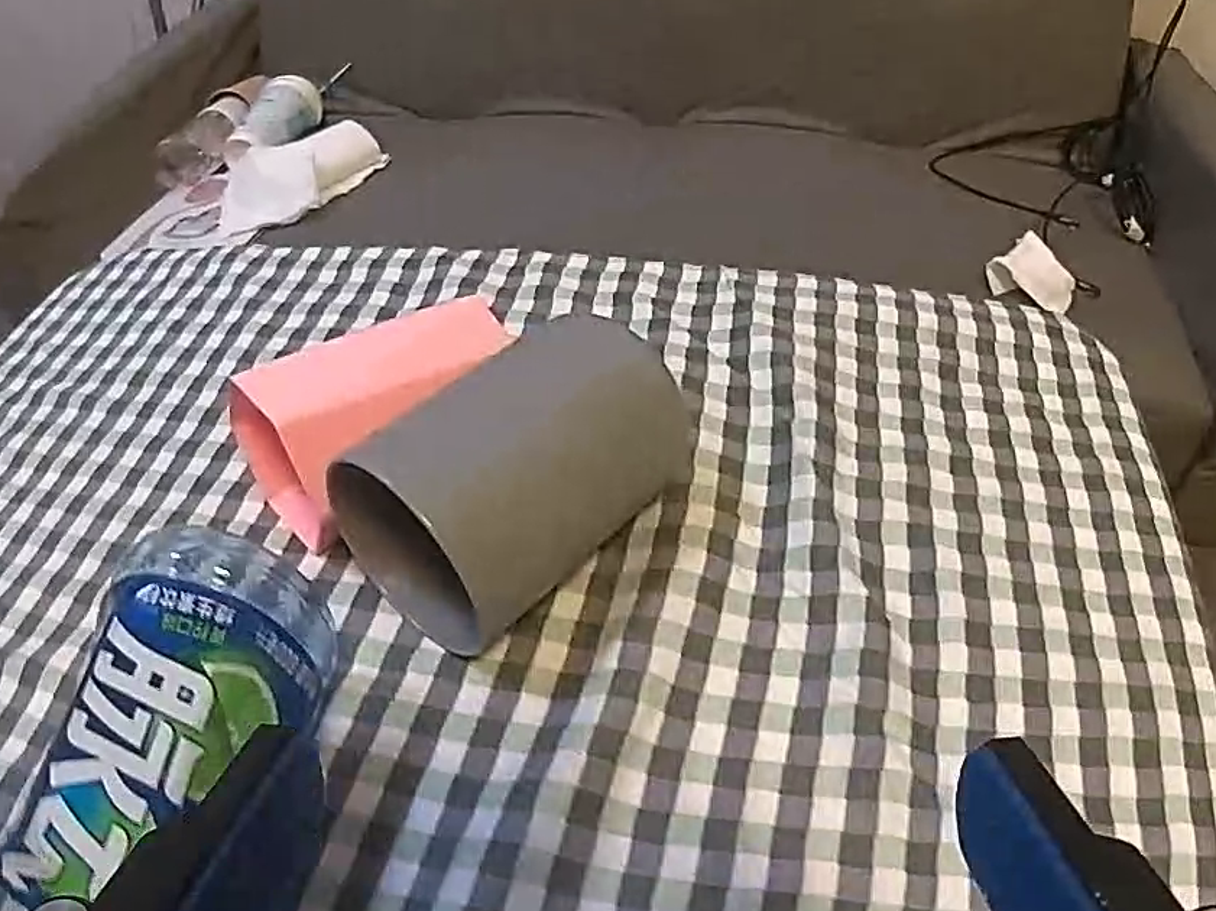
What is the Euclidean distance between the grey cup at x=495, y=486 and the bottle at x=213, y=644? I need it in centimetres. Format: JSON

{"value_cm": 8.6}

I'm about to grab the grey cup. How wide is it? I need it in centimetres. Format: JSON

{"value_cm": 6.5}

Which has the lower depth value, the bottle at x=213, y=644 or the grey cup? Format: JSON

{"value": "bottle"}

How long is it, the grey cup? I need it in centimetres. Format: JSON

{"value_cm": 11.8}

